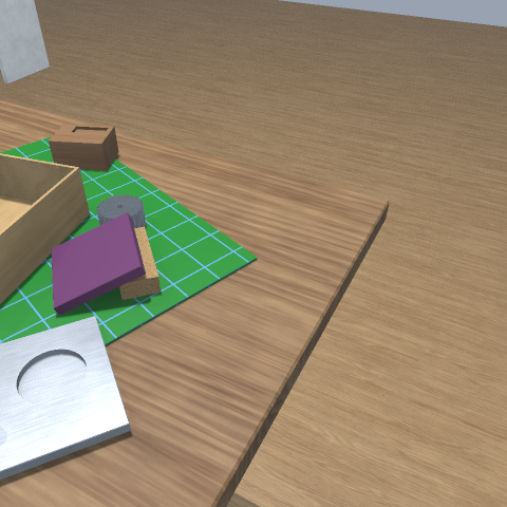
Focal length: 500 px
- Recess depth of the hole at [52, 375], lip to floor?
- 0.5 centimeters.
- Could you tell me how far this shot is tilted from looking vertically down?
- 51 degrees.
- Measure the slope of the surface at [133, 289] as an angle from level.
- 90 degrees.
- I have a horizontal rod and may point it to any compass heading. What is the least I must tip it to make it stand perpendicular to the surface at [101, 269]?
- 71 degrees.
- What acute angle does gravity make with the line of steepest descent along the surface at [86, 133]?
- 85 degrees.
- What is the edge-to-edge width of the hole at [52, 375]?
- 4.8 centimeters.
